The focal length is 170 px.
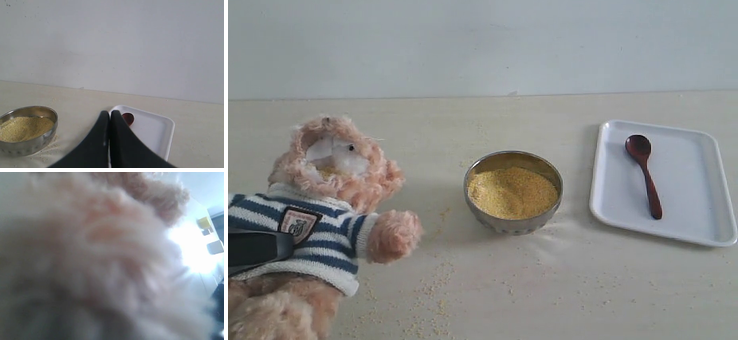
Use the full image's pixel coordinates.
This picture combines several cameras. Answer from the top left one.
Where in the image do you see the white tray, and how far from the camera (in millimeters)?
[154, 131], 480 millimeters

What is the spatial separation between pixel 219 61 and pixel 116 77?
1.195ft

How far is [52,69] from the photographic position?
72.3cm

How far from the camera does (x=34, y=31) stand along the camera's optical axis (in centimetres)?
66.7

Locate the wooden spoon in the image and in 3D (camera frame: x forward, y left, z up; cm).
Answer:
[128,118], at (51.7, -5.2, -12.6)

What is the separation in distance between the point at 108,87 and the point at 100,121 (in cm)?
61.4

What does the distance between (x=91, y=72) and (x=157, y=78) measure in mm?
260

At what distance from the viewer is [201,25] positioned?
554mm

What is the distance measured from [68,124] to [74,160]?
0.455 meters

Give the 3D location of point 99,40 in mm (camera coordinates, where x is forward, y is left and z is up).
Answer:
(636, 44, 133)

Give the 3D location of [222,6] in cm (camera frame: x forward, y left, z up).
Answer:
(52.4, -33.5, 21.1)

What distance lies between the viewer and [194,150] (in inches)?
16.50

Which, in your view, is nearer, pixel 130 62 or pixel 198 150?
pixel 198 150

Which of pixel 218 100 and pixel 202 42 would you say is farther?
pixel 218 100

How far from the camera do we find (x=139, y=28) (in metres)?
0.591

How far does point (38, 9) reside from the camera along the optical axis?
629mm

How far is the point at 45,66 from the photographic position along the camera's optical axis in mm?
724

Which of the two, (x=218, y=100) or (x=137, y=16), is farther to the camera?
(x=218, y=100)

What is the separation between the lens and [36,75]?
75.0 cm
